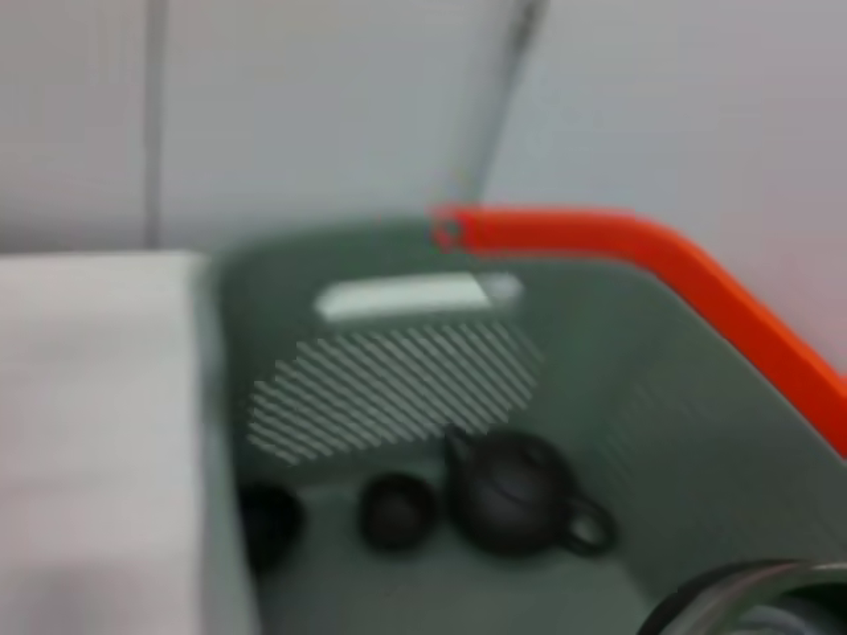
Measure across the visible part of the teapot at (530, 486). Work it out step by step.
Physical size ≈ 6.6 cm
Opposite edges: (529, 555), (531, 436)
Size in the image = √((531 − 529)² + (555 − 436)²) = 119 px
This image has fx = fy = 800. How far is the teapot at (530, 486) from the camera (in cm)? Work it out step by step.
Depth = focal length × physical size / size in the image = 800 × 6.6 / 119 = 44.4 cm
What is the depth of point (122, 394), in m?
0.506
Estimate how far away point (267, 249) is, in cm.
34.1
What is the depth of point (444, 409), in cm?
47.4
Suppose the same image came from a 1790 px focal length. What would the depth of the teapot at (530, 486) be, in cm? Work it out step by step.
Depth = focal length × physical size / size in the image = 1790 × 6.6 / 119 = 99.3 cm
